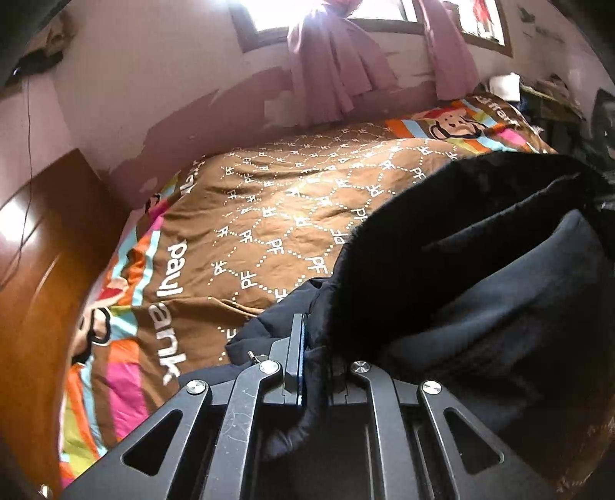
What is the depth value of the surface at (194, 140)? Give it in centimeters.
84.4 centimeters.
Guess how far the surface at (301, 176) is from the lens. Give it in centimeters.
57.9 centimeters.
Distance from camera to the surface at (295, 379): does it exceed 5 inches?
No.
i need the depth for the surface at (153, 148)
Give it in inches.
31.4 inches.
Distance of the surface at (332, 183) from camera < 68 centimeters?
Yes.
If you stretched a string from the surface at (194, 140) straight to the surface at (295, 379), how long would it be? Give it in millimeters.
1071 millimeters.
